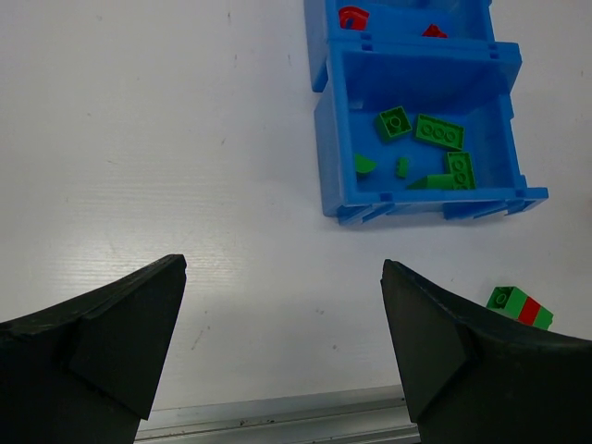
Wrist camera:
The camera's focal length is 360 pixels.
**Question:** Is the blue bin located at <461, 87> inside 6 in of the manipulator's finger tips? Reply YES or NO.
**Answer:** NO

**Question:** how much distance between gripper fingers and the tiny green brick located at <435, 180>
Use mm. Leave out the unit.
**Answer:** 290

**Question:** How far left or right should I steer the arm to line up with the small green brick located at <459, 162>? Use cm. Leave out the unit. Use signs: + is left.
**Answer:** -20.4

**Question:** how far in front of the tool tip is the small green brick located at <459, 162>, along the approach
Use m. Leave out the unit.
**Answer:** 0.260

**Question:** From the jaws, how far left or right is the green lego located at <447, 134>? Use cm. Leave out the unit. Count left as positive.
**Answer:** -18.8

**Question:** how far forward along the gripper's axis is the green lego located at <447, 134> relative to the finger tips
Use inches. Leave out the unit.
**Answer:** 11.2

